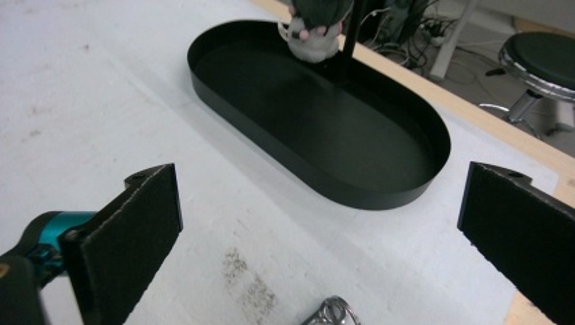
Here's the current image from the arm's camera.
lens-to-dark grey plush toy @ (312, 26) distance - 11 in.
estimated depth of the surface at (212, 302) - 8 in.
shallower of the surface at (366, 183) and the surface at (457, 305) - The surface at (457, 305).
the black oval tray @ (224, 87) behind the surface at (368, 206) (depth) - 3 in.
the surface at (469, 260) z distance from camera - 9 in.
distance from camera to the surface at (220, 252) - 8 in.
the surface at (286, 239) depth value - 9 in.
